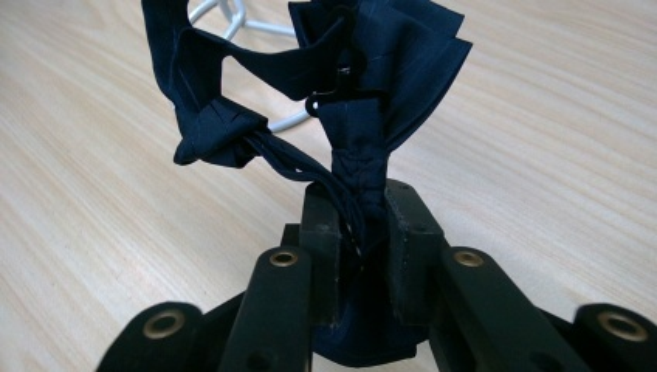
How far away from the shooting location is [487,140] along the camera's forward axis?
19.3 cm

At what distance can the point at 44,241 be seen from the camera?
0.202 meters

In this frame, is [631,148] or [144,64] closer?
[631,148]

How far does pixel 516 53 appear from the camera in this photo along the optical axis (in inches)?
8.39

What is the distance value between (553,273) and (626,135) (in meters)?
0.092

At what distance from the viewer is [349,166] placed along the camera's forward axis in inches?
3.65

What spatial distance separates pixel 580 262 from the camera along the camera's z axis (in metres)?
0.164

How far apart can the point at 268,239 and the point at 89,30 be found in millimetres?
236

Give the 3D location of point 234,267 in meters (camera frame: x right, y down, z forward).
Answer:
(-0.051, 0.045, 0.183)

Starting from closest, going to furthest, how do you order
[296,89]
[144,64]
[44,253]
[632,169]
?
1. [296,89]
2. [632,169]
3. [44,253]
4. [144,64]

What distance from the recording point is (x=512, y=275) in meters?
0.166

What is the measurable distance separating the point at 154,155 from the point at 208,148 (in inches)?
5.72

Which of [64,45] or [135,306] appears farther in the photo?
[64,45]

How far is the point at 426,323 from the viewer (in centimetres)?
7.9

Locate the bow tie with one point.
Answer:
(364,93)

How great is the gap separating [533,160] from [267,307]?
18.2 cm

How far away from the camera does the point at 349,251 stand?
0.090 meters

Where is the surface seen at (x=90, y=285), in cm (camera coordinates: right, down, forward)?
(-13.4, 5.7, 18.8)
